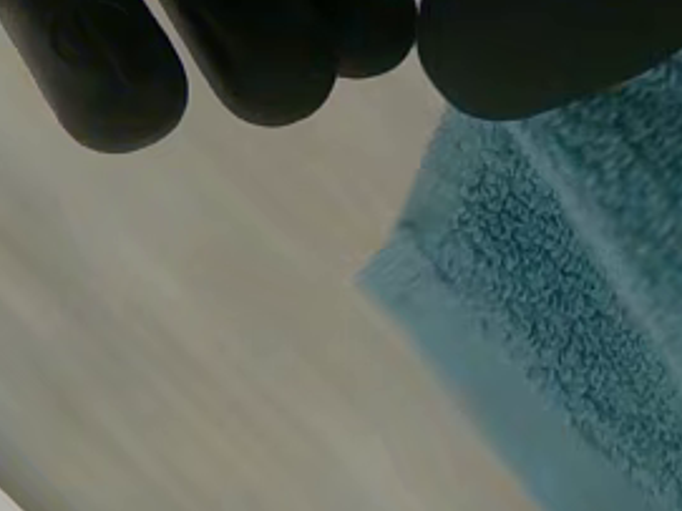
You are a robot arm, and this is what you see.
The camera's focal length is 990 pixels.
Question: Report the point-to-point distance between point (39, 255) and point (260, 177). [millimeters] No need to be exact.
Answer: 127 mm

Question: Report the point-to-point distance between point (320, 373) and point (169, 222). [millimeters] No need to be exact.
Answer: 118 mm

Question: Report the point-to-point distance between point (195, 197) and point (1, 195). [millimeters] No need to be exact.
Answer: 104 mm

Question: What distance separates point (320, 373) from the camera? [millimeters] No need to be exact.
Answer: It's roughly 560 mm from the lens.

